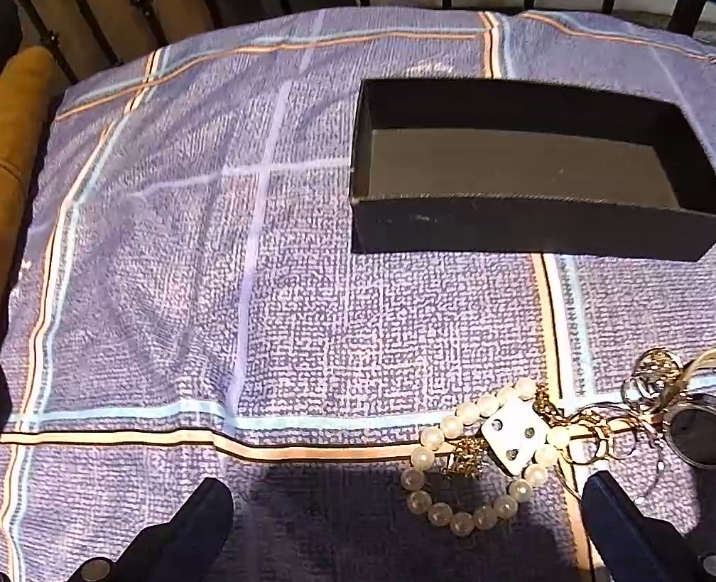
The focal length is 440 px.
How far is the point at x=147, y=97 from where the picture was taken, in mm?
332 mm.
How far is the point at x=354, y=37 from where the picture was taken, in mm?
330 mm.
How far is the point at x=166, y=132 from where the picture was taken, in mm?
298 mm.
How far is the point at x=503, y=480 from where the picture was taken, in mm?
161 mm.
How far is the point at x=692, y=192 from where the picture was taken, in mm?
203 mm.
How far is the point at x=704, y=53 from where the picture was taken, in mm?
292 mm.
